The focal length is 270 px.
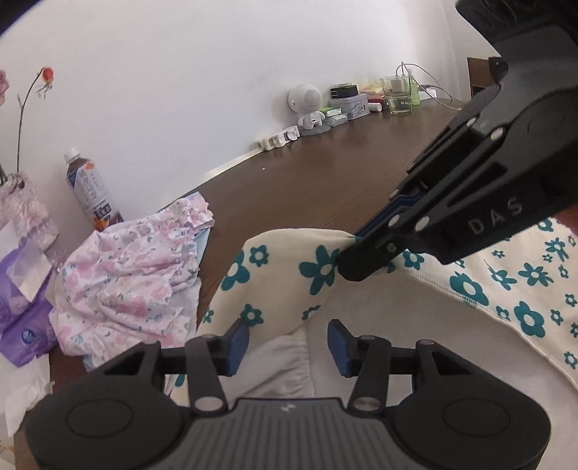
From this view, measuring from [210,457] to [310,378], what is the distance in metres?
0.124

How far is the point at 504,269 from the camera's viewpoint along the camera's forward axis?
169 mm

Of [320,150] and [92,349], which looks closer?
[92,349]

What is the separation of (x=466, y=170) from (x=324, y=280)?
0.099 meters

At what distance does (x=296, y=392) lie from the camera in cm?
15.0

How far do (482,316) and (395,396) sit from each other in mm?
85

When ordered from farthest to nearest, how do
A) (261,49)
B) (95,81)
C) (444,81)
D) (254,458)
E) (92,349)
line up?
(444,81)
(261,49)
(95,81)
(92,349)
(254,458)

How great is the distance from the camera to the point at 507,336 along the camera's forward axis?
134 millimetres

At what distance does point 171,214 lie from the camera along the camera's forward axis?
38.1cm

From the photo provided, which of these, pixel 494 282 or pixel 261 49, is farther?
pixel 261 49

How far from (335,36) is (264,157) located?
490 millimetres

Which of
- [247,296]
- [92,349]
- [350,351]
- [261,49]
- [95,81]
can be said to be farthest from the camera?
[261,49]

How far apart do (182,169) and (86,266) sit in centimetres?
34.9

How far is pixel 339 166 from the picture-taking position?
0.418 metres

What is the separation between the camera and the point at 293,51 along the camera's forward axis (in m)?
0.548

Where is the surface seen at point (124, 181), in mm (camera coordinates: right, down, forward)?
(-333, -162, 454)

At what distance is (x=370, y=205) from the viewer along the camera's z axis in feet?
0.997

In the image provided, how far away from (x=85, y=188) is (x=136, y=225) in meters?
0.164

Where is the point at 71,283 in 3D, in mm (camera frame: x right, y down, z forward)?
(-242, 24, 226)

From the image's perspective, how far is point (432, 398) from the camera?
5.5 centimetres

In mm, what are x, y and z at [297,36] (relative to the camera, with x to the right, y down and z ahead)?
(22, -602, 530)

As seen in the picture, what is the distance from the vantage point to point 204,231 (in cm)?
35.6

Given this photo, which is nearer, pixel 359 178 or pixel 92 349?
pixel 92 349
